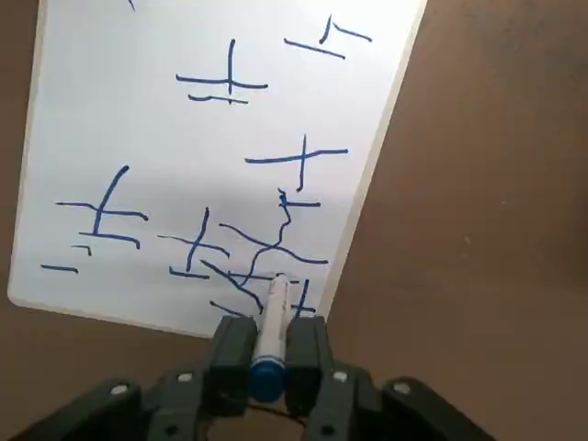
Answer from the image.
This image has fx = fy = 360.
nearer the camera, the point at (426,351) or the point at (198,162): point at (198,162)
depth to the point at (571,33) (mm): 246
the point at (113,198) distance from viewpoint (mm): 234
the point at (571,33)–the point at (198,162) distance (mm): 272
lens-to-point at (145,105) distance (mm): 223
